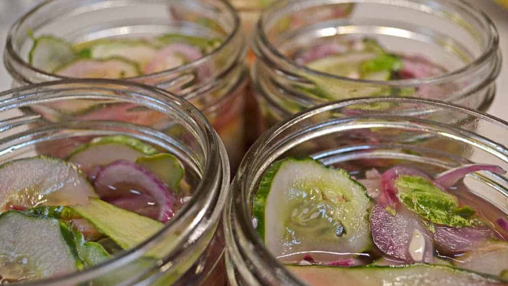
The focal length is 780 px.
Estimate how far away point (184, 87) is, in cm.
26.2
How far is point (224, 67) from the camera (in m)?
0.274
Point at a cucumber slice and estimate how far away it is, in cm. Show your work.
Position in the image: (311, 209)
Edges: (255, 195), (368, 224)
Apparent size = sqrt((368 - 255)^2 + (224 - 195)^2) = 117 px
Physical size: about 3.1 cm
Depth = focal length * physical size / apparent size = 780 * 3.1 / 117 = 20.7 cm
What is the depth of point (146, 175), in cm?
22.7
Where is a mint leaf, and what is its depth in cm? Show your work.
Position in the image: (433, 202)
Edges: (395, 182), (474, 224)
Apparent size = sqrt((474 - 395)^2 + (224 - 182)^2) = 89 px
Physical size: about 2.5 cm
Depth = focal length * physical size / apparent size = 780 * 2.5 / 89 = 21.9 cm
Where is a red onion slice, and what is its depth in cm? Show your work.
Position in the image: (134, 189)
Edges: (99, 172), (172, 209)
Apparent size = sqrt((172 - 99)^2 + (209 - 172)^2) = 82 px
Physical size: about 2.4 cm
Depth = focal length * physical size / apparent size = 780 * 2.4 / 82 = 22.8 cm
